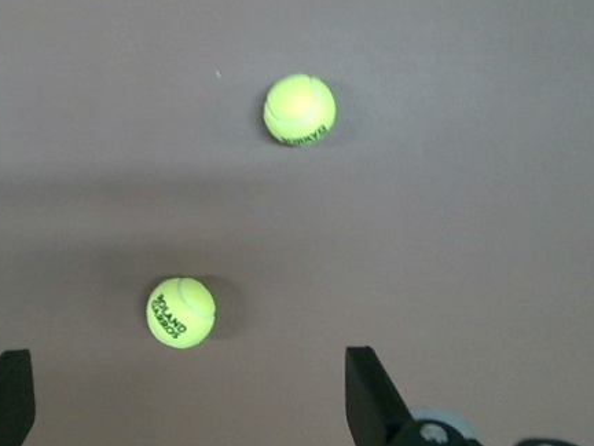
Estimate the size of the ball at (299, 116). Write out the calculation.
True size ≈ 6.6 cm
Edges: (299, 75), (299, 145)
Size in the image = 145 - 75 = 70 px
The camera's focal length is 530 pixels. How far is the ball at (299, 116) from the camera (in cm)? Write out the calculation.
Depth = focal length · true size / size in the image = 530 · 6.6 / 70 = 50.0 cm
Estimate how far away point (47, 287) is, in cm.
57.2
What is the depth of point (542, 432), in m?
0.55
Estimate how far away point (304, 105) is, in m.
0.49
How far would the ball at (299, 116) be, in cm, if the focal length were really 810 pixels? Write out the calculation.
Depth = focal length · true size / size in the image = 810 · 6.6 / 70 = 76.4 cm
